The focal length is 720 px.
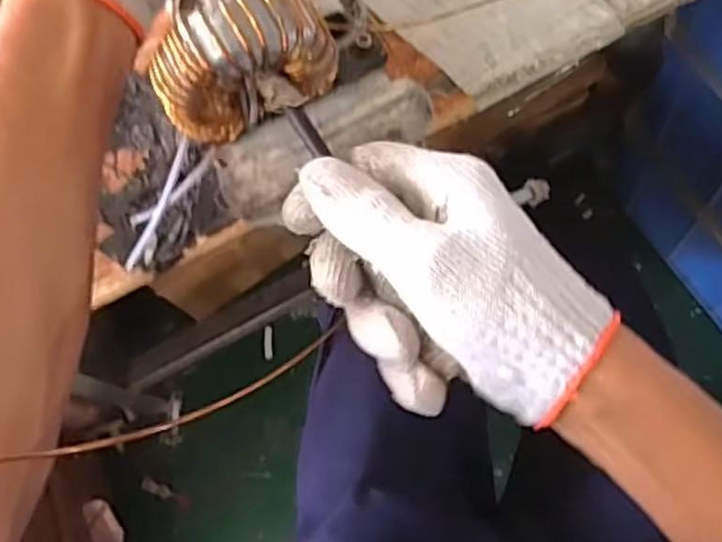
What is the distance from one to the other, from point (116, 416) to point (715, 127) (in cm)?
101.3

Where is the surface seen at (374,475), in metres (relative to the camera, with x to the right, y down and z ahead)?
(0.013, 0.136, 0.509)

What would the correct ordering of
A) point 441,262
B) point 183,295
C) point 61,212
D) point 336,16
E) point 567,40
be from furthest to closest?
point 183,295, point 567,40, point 336,16, point 61,212, point 441,262

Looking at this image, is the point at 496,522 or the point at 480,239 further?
the point at 496,522

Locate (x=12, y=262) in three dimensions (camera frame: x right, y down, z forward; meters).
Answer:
(-0.132, -0.005, 0.301)

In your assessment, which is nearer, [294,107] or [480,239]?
[480,239]

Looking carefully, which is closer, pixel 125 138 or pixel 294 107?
pixel 294 107

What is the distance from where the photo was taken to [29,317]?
11.99 inches

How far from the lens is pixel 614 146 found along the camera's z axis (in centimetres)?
115.0

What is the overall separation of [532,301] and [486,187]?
0.173ft

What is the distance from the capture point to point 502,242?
27.9cm

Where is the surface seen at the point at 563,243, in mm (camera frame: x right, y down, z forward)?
(361, -49, 1237)

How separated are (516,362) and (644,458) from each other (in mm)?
65

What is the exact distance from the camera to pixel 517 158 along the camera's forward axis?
1.080 metres

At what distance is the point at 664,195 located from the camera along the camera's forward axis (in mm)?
1047

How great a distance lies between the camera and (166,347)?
112.5cm

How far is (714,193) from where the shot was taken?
2.974 ft

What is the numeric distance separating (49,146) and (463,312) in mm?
188

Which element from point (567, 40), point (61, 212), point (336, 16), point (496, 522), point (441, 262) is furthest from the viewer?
point (496, 522)

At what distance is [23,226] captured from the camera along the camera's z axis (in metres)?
0.306

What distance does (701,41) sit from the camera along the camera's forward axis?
71.9 centimetres

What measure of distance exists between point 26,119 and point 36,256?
5.9 cm

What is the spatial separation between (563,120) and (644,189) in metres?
0.176
